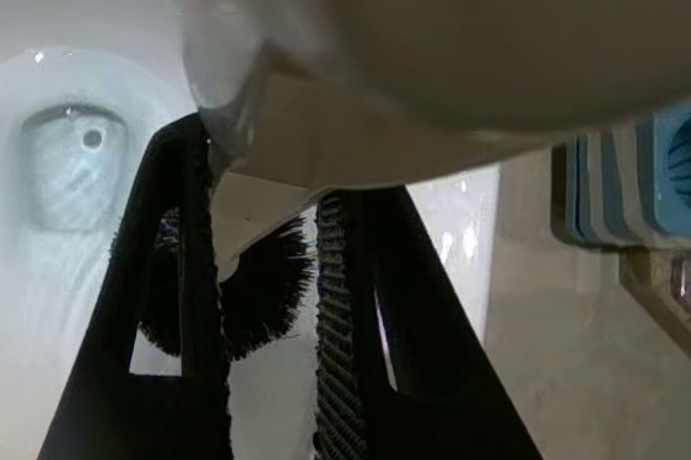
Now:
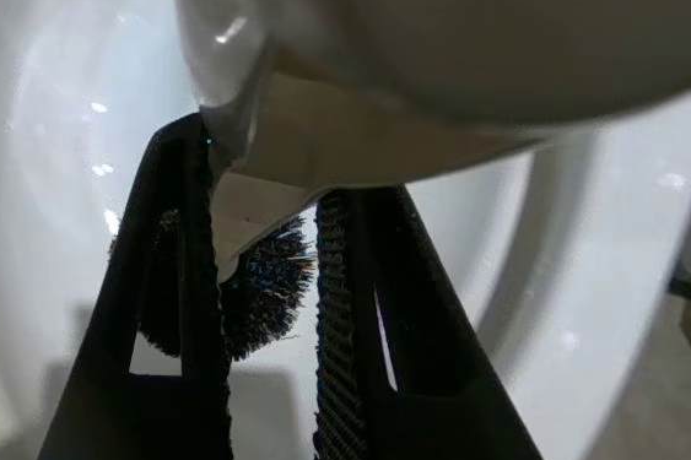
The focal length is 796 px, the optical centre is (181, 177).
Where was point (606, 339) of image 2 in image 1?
hidden
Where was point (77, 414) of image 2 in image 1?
on the gripper
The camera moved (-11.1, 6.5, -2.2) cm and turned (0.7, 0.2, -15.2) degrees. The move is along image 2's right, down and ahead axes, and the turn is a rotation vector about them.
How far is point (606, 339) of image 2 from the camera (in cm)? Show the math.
Same point in image 1: hidden, so can't triangulate
Estimated depth ≈ 31.6 cm
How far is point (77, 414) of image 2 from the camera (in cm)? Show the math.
Same point in image 1: it moves with the camera, so can't triangulate
Estimated depth ≈ 8.1 cm
